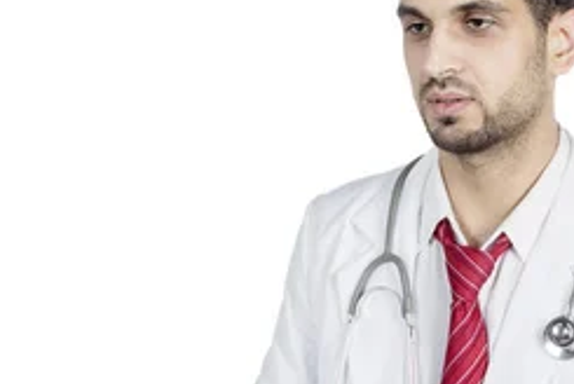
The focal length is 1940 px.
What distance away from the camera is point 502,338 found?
275cm

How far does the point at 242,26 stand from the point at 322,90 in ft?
0.81

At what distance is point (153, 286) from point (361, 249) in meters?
1.69

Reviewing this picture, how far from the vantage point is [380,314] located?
2866 mm

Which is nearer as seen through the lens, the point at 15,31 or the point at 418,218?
the point at 418,218

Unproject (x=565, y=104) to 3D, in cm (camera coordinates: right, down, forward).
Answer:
(62, -19, 433)

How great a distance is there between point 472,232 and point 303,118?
164 cm

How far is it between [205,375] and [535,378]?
189cm

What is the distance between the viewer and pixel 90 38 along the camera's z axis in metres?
4.60

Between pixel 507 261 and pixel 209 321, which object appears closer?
pixel 507 261

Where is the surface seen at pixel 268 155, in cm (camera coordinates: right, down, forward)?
(-4, -8, 452)

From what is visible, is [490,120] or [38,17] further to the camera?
[38,17]

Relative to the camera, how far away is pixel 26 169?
4.60 metres

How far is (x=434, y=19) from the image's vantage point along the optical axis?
9.16ft

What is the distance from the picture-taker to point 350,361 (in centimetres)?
283

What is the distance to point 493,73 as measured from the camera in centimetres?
278

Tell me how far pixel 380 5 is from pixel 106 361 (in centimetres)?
105

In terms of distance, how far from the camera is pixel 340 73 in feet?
14.7

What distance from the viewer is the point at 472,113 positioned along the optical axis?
277 centimetres

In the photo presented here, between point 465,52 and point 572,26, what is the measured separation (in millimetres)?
222

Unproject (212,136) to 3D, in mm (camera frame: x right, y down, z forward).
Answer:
(-175, -128, 4547)
